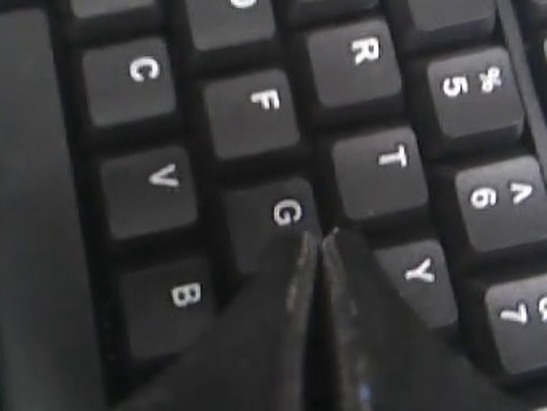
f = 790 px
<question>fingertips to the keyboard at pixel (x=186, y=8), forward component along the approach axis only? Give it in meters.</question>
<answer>Still 0.032 m.</answer>
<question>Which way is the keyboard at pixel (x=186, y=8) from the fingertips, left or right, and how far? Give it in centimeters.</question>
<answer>About 2.2 cm left.</answer>
